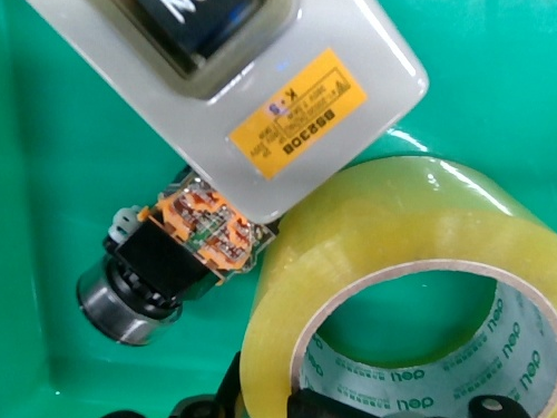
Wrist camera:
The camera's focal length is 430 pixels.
Locate the green tray with one point.
Answer: 9,221
From the viewpoint of this shot, is the tape at 443,221 under 20cm away?
Answer: yes
Tell me how far into the scene point 238,214 sits, measured from the camera.
Answer: Point 238,214 appears at a camera distance of 13.0cm.
From this vantage point, how far off is point 291,272?
Answer: Point 291,272 has a depth from the camera of 11.1cm.
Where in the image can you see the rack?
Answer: There isn't a rack in this view.
